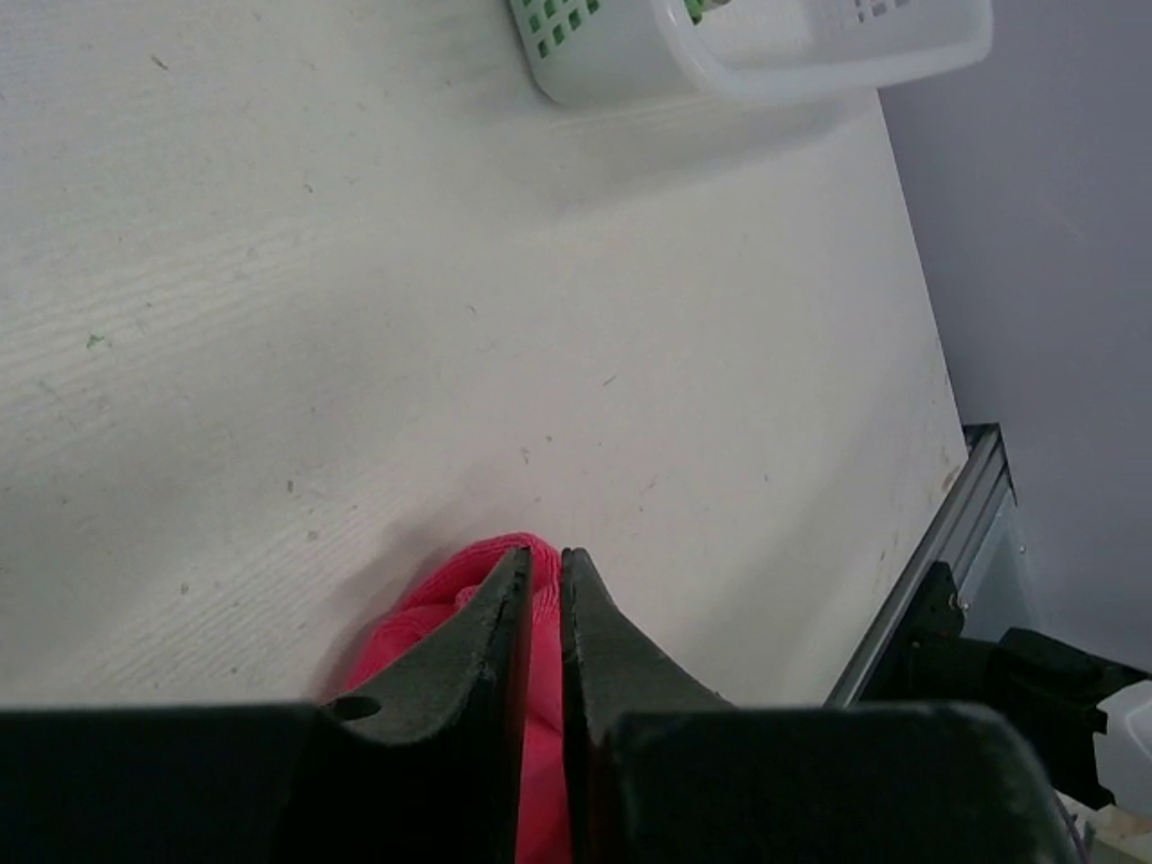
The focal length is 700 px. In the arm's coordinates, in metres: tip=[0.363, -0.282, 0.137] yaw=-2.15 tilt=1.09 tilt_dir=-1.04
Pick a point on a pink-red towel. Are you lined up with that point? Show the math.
Pink-red towel: at (405, 621)
Spot straight below the gripper: (321, 528)
Offset right in the image: about 0.025 m
Offset up in the image: about -0.033 m
Image right, in the arm's axes = (cos(yaw), sin(yaw)) = (cos(-2.15), sin(-2.15)) = (-0.547, -0.837)
Image up, in the arm's axes = (-sin(yaw), cos(yaw)) = (0.837, -0.547)
Move = offset right * image right + offset up * image up = 0.025 * (-0.547, -0.837) + (-0.033) * (0.837, -0.547) = (-0.041, -0.003) m
Goal = tip + move = (0.363, -0.282) + (-0.041, -0.003) = (0.322, -0.285) m
Length of the move = sqrt((-0.041)^2 + (-0.003)^2) = 0.041 m
Lined up (within 0.02 m)? 0.041 >= 0.02, so no
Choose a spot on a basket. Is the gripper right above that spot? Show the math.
Basket: at (598, 53)
Spot straight below the gripper: (321, 528)
Offset right in the image: about 0.080 m
Offset up in the image: about 0.183 m
Image right, in the arm's axes = (cos(yaw), sin(yaw)) = (cos(-2.15), sin(-2.15)) = (-0.547, -0.837)
Image up, in the arm's axes = (-sin(yaw), cos(yaw)) = (0.837, -0.547)
Move = offset right * image right + offset up * image up = 0.080 * (-0.547, -0.837) + 0.183 * (0.837, -0.547) = (0.109, -0.167) m
Goal = tip + move = (0.363, -0.282) + (0.109, -0.167) = (0.472, -0.449) m
Length of the move = sqrt(0.109^2 + (-0.167)^2) = 0.199 m
Lined up (within 0.02 m)? 0.199 >= 0.02, so no
